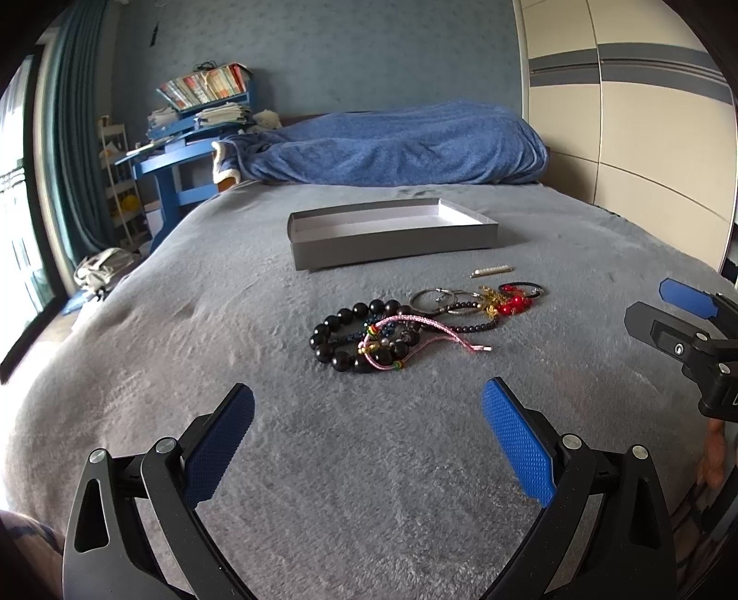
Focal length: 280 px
The spot at column 446, row 519 appears at a camera distance of 0.103 meters.
Measured from the camera, the spot at column 601, row 398 is 0.147 meters away.
From where the picture was taken, the spot at column 236, row 81 is about 1.177 meters away.
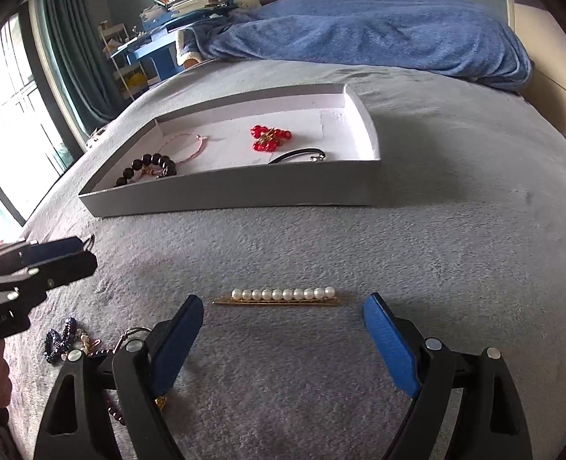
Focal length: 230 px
The spot at column 407, row 265 appears at a camera distance of 0.122 meters.
Measured from the camera, the spot at column 350, row 174 is 0.136 meters away.
From where the picture was taken, the spot at column 475, row 235 is about 0.125 meters away.
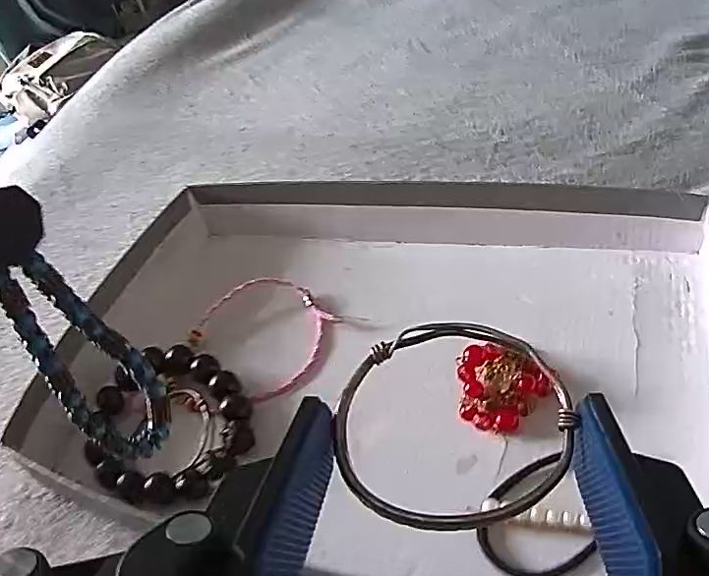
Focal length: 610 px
The spot at column 430, row 317 appears at a camera distance of 0.278 meters.
Measured from the camera, the spot at column 320, row 547 is 0.211 meters away.
From where the picture was taken, the spot at column 27, row 357 is about 0.328 meters away.
